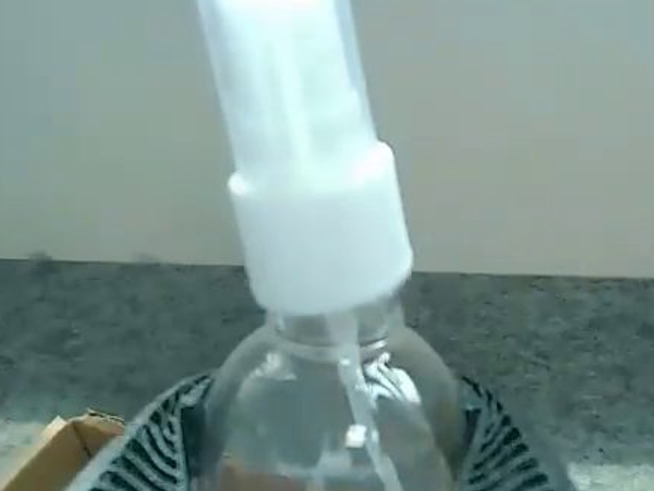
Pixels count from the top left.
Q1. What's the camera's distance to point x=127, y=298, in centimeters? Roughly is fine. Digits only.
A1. 35

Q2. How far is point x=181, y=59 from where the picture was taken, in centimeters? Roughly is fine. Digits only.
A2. 30

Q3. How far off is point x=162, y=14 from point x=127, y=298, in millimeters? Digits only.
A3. 140

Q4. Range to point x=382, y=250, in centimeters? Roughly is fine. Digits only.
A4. 9

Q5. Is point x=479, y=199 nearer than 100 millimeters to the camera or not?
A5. No.

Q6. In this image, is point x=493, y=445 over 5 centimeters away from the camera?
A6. Yes.

